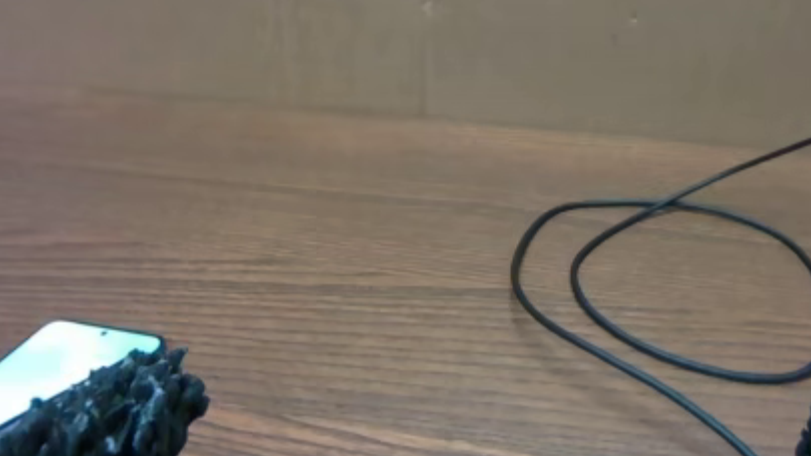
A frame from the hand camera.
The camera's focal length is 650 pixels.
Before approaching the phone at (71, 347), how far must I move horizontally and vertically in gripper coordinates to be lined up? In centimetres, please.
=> left: 22.8; down: 16.3
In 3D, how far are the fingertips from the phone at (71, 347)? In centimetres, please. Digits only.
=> 33.9
